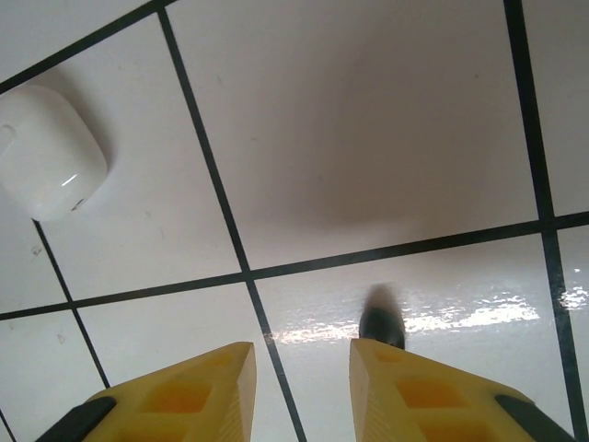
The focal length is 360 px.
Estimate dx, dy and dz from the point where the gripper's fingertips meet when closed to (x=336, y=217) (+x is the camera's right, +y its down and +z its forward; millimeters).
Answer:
(12, -37, 30)

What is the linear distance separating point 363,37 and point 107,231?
0.127 m

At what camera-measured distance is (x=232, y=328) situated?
149mm

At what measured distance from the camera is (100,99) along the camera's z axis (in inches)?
5.46

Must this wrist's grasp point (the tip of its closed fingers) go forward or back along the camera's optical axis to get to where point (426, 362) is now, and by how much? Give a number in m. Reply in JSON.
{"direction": "back", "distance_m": 0.018}

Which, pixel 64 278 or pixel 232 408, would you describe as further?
pixel 64 278

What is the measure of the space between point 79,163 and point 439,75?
127mm

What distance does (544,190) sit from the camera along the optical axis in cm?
10.2

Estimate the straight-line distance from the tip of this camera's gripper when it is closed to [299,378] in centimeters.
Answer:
6.0

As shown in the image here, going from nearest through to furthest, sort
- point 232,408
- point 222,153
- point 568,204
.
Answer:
point 232,408, point 568,204, point 222,153

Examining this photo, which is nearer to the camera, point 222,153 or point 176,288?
point 222,153

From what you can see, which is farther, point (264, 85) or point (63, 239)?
point (63, 239)

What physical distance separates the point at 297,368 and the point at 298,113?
97 millimetres

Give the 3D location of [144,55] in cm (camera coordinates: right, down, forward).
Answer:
(-5.3, -6.0, 12.8)

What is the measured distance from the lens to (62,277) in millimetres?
173

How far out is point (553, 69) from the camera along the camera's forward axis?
9.4 cm

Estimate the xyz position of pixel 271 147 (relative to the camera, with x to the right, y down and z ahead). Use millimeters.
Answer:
(-8, -26, 123)

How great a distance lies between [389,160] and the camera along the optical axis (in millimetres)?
112

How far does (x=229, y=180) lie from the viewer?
131mm

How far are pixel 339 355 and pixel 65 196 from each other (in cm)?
12.2

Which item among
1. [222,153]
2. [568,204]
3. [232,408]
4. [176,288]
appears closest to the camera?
[232,408]

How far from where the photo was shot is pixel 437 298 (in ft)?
0.392

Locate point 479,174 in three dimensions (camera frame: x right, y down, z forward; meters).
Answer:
(0.054, -0.015, 0.106)

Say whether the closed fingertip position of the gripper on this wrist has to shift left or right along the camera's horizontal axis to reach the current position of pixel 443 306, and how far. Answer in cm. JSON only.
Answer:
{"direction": "right", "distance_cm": 4.7}

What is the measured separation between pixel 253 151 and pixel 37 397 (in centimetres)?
20.0

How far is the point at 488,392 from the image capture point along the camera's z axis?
63 mm
